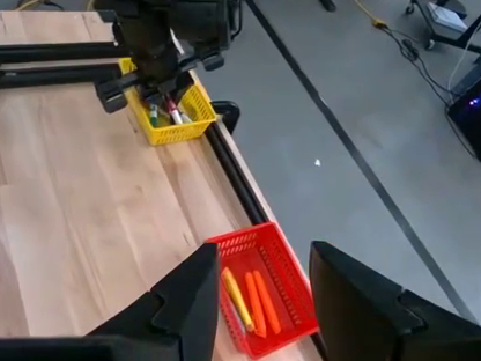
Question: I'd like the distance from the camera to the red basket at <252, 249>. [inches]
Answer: approximately 21.4in

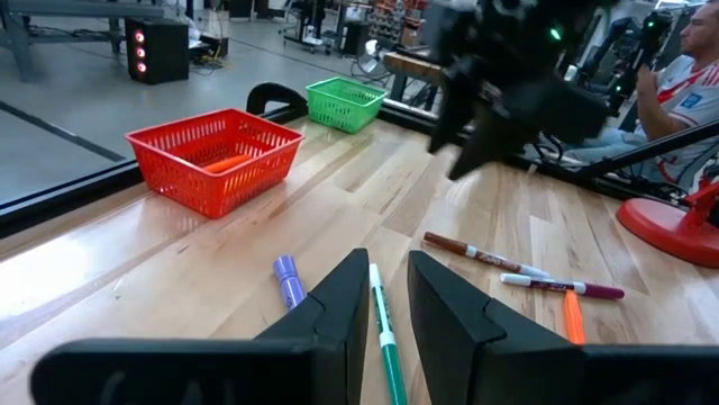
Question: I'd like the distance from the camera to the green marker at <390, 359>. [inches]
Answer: approximately 9.7in

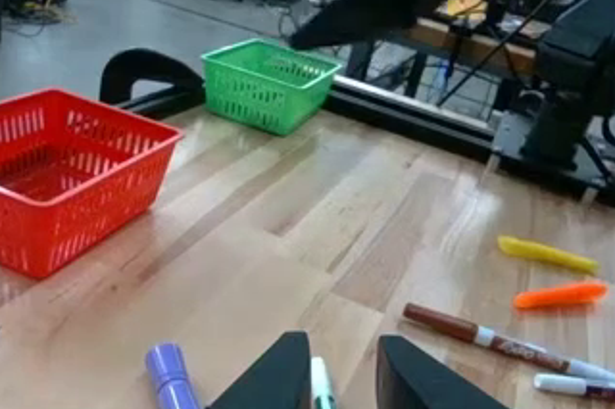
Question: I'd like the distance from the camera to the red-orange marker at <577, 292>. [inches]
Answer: approximately 18.3in

